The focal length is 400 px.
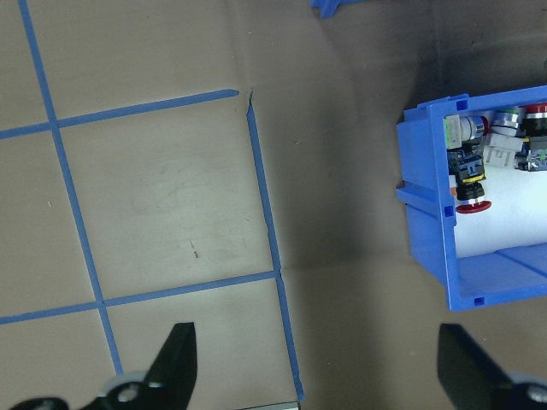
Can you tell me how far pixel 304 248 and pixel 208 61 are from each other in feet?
0.86

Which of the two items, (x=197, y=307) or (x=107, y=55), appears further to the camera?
(x=197, y=307)

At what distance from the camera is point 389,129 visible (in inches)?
19.55

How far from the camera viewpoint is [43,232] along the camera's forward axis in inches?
20.09

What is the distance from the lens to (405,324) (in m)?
0.54

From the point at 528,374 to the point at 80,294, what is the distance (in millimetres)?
626

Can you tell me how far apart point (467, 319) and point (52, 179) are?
1.893 ft

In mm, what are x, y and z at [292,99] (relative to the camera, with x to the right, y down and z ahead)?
(19, -131, 488)

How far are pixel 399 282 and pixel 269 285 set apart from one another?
17.4cm

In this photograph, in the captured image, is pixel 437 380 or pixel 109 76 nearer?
pixel 109 76

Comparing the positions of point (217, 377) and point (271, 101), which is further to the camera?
point (217, 377)

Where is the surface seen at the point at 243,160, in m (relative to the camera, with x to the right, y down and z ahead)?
(-0.043, -0.057, 0.499)

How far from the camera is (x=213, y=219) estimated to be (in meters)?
0.51

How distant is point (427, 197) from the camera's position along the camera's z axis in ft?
1.36

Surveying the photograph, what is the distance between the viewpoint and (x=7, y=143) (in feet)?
1.61

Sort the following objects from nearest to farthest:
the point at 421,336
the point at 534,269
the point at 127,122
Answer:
the point at 534,269 → the point at 127,122 → the point at 421,336

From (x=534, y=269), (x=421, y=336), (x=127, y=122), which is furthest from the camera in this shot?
(x=421, y=336)

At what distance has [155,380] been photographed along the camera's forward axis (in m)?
0.11

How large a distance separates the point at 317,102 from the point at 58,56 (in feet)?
1.04

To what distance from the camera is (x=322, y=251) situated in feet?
1.71

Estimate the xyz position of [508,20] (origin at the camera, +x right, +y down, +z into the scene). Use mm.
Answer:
(281, -224, 476)

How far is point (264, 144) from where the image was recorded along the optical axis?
1.629ft

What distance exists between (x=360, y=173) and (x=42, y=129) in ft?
1.31
